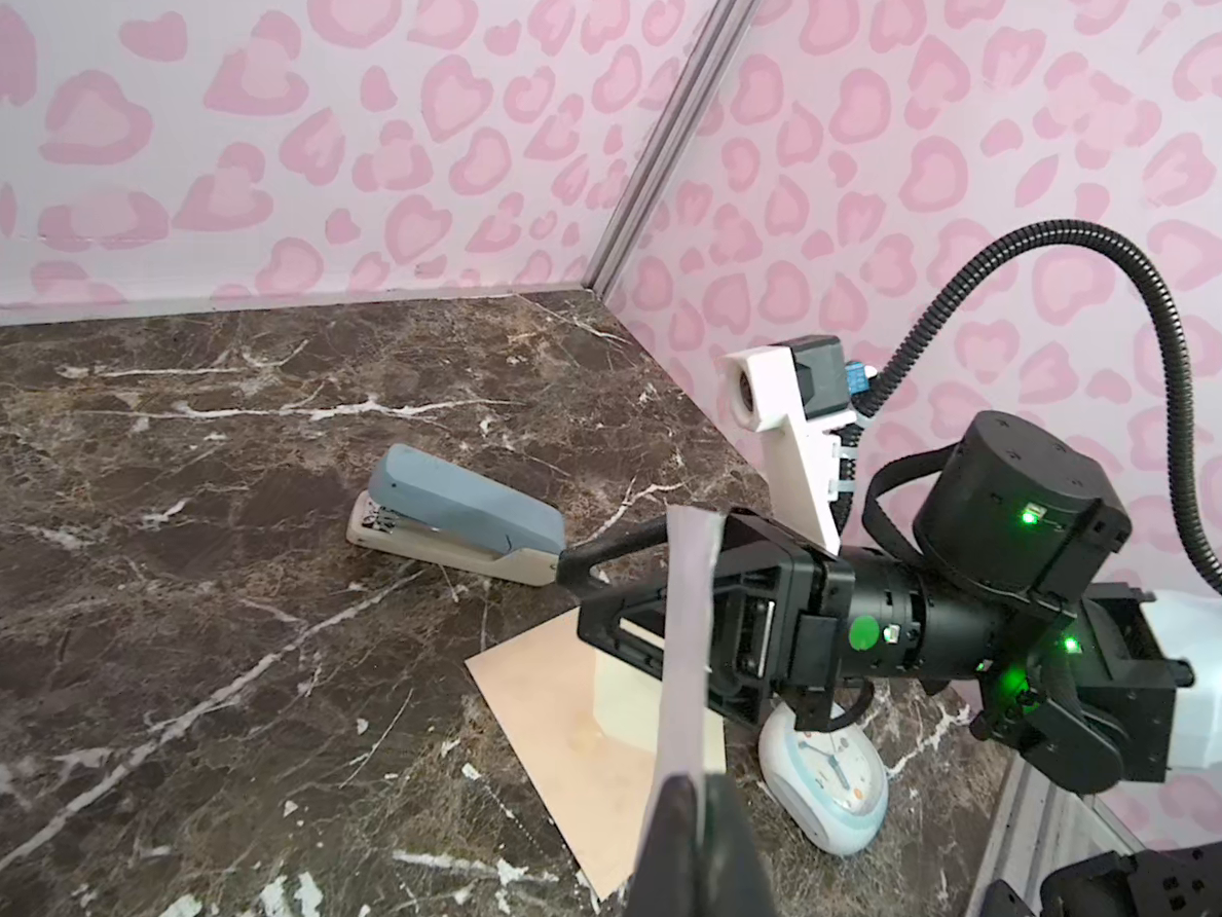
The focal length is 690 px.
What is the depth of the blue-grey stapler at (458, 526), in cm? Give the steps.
True span ≈ 6.8 cm
Opposite edges: (448, 565), (473, 472)
Apparent span = √((473 − 448)² + (565 − 472)²) = 96 px
Distance from the camera = focal length × true span ÷ apparent span = 690 × 6.8 ÷ 96 = 48.9 cm
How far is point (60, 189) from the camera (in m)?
0.466
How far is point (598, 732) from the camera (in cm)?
47.6
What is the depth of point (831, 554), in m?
0.280
